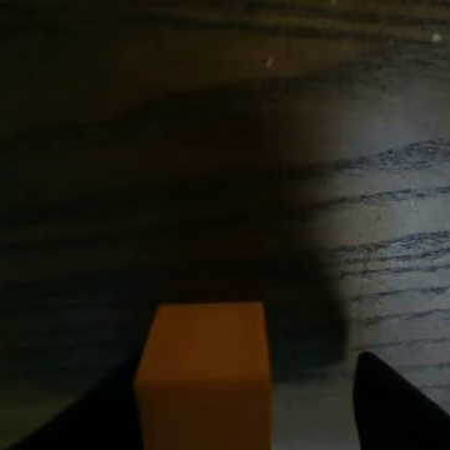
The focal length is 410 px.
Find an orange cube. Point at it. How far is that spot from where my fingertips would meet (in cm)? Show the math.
Where the fingertips would meet: pixel (250, 375), depth ≈ 9.6 cm
Orange cube: pixel (204, 380), depth ≈ 7.0 cm
Forward = object depth - fingertip depth = 7.0 - 9.6 = -2.6 cm
Right of the fingertips ≈ -0.8 cm
Down from the fingertips ≈ -0.9 cm
Straight-line distance = √(forward² + right² + down²) = √((-2.6)² + (-0.8)² + (-0.9)²) = 2.9 cm
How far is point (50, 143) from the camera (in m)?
0.083
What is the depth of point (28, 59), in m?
0.077
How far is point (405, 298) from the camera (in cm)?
9.8
